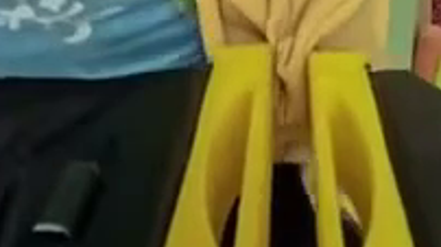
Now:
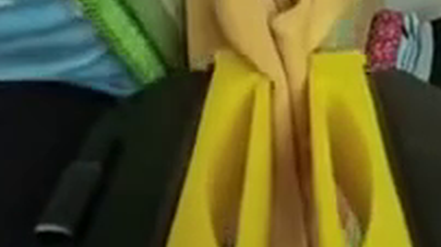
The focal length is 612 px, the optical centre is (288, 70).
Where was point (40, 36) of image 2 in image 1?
[149, 33]
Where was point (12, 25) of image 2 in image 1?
[124, 27]
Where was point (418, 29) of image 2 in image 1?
out of view
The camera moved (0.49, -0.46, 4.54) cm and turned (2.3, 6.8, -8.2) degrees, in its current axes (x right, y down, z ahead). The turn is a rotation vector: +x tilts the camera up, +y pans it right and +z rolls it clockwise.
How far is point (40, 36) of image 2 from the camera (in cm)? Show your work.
Same point in image 1: (149, 33)
Lens distortion: too large to triangulate
Depth by eye ≈ 27.6 cm
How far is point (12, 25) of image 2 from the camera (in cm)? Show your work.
Same point in image 1: (124, 27)
Lens distortion: too large to triangulate
Depth by eye ≈ 26.1 cm
